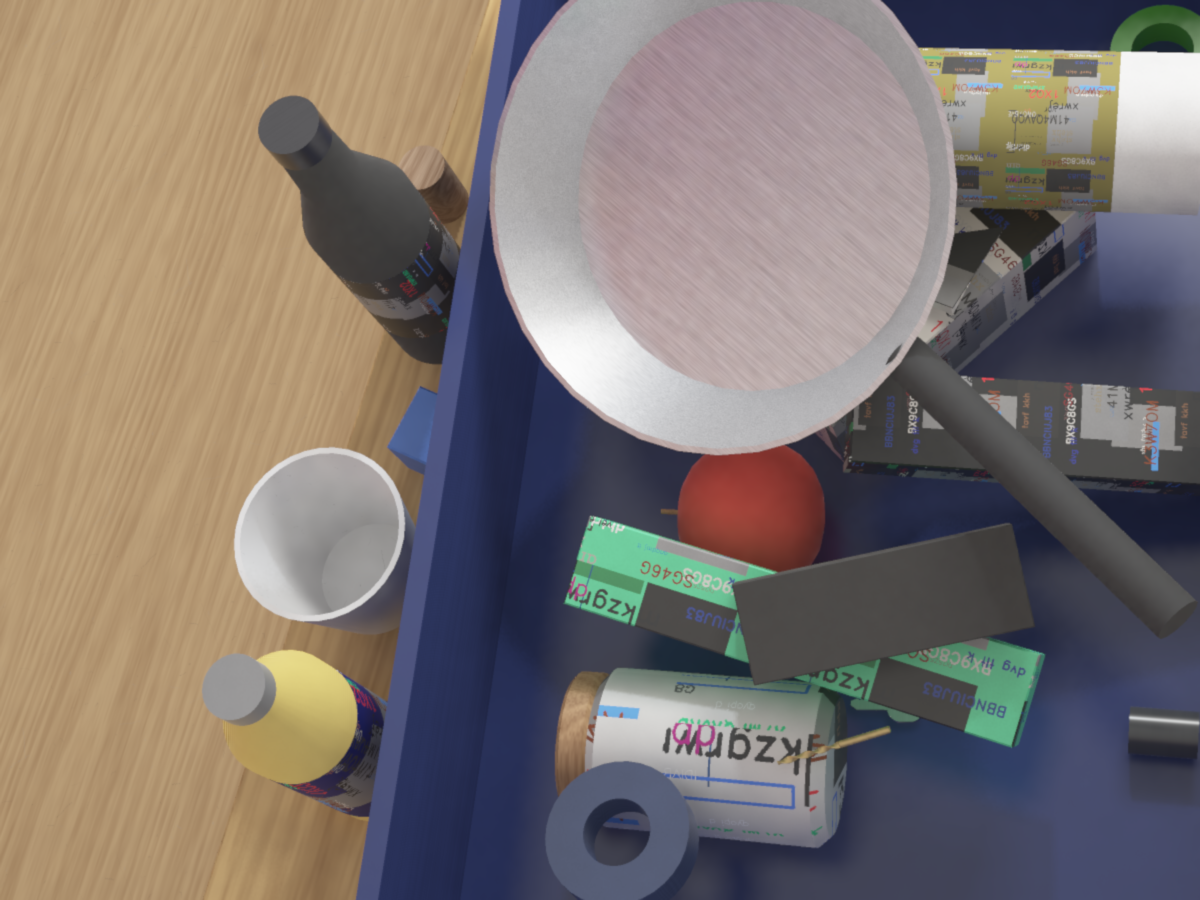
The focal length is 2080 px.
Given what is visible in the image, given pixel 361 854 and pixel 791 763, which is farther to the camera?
pixel 361 854

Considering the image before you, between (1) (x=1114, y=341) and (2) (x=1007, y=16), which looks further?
(2) (x=1007, y=16)

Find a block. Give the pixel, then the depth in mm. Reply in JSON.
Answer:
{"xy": [883, 604], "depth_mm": 931}

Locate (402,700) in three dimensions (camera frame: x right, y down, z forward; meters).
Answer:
(-0.092, 0.117, 0.975)

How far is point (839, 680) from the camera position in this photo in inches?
37.61

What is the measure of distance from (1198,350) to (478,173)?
1.234 feet

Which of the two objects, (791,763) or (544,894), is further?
(544,894)

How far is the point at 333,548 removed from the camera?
113.7cm

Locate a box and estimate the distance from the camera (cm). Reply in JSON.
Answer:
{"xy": [708, 618], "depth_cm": 97.4}

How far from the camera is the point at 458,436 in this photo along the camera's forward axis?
102.3cm

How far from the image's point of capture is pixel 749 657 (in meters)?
0.94

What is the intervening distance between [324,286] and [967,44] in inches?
47.94

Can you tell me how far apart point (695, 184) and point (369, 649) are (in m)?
0.31

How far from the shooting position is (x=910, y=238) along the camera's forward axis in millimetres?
965

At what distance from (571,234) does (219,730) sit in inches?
47.21

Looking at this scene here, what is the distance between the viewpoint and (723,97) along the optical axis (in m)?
1.00

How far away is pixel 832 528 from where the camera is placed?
1074 mm

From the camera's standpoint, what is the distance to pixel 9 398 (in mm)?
2305

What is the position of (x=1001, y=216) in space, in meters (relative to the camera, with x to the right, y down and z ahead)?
(0.199, -0.116, 1.035)
